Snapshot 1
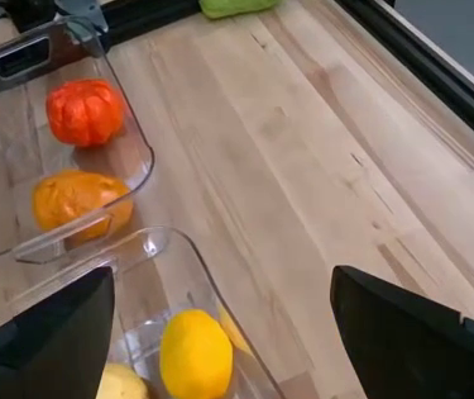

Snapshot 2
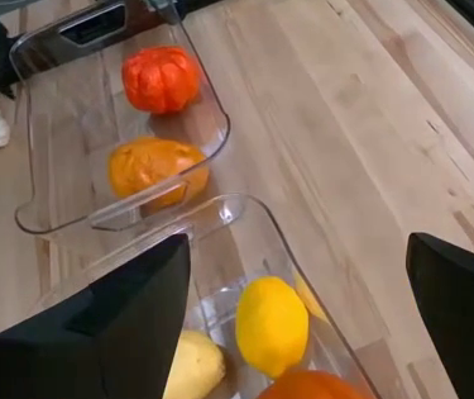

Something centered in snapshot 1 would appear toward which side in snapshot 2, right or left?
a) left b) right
b
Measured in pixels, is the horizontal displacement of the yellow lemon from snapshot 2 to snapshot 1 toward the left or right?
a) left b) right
a
